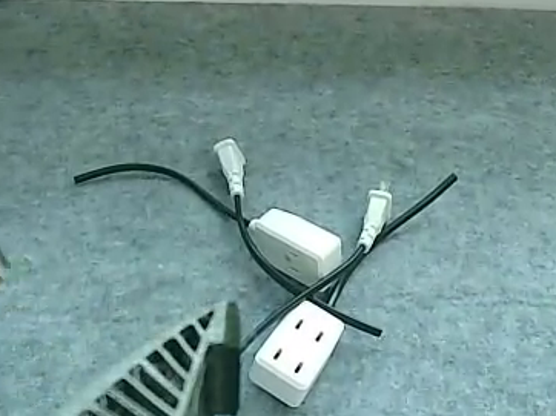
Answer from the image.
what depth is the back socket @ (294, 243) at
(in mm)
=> 369 millimeters
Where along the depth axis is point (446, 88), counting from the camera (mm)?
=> 482 millimeters
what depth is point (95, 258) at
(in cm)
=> 37 centimeters
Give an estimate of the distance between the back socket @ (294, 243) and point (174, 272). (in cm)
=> 7 centimeters
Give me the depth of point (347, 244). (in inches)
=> 16 inches
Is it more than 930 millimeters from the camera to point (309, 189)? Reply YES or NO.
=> NO
